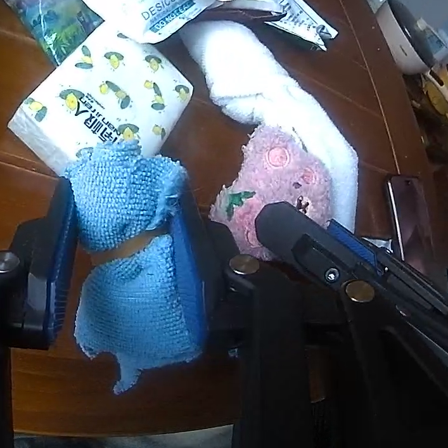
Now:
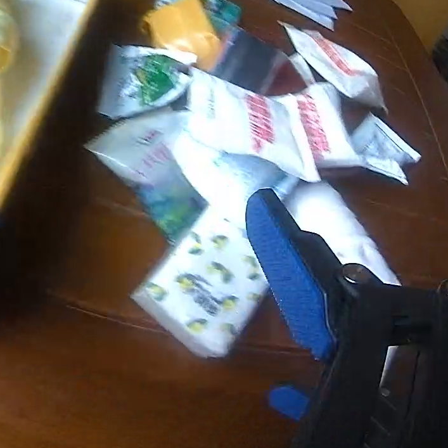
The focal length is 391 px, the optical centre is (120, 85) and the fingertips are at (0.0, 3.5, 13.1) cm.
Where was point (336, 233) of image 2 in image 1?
[254, 68]
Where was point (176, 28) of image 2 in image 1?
out of view
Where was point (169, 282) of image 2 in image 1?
[51, 98]
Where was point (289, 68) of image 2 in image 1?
out of view
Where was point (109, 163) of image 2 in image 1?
out of view
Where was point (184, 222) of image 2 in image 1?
[72, 42]
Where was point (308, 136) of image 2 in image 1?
out of view
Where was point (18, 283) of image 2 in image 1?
out of view
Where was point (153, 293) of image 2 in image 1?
[30, 109]
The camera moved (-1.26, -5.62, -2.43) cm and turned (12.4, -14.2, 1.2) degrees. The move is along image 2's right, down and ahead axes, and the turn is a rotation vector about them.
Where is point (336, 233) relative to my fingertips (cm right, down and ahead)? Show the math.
Match in image 1: (254, 68)
Lens distortion: too large to triangulate
Depth ~ 19.2 cm
Right of the camera ~ 12.6 cm
Down from the camera ~ 8.7 cm
Offset = (right, down, depth) - fingertips = (12.6, 8.7, 19.2) - (0.0, 3.5, 13.1) = (12.6, 5.2, 6.1) cm
Between the fingers? no
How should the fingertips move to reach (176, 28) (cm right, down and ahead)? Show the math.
Match in image 1: out of view, so can't triangulate
Depth ~ 30.8 cm
Right of the camera = (x - centre x) * depth / focal length = (176 - 120) * 30.8 / 391 = 4.4 cm
Down from the camera = (y - centre y) * depth / focal length = (28 - 85) * 30.8 / 391 = -4.5 cm
Offset = (right, down, depth) - fingertips = (4.4, -4.5, 30.8) - (0.0, 3.5, 13.1) = (4.4, -8.0, 17.7) cm
Between the fingers? no
